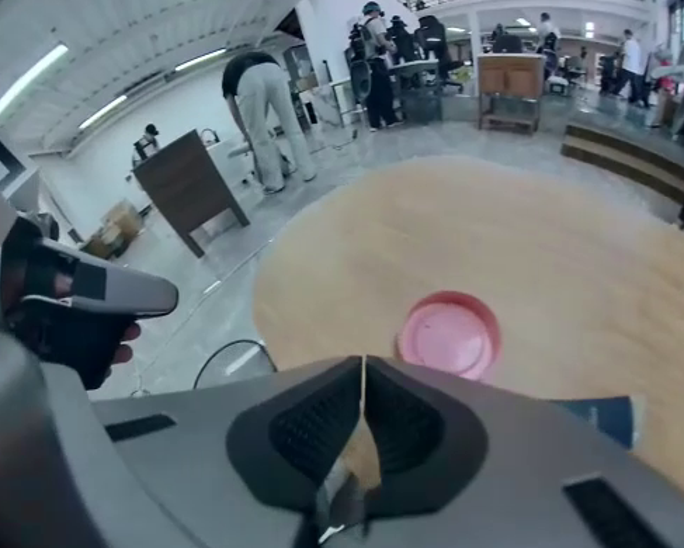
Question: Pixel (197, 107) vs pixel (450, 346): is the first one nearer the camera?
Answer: no

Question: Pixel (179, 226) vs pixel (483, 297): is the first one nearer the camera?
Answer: no

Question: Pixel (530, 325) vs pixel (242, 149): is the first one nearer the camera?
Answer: yes

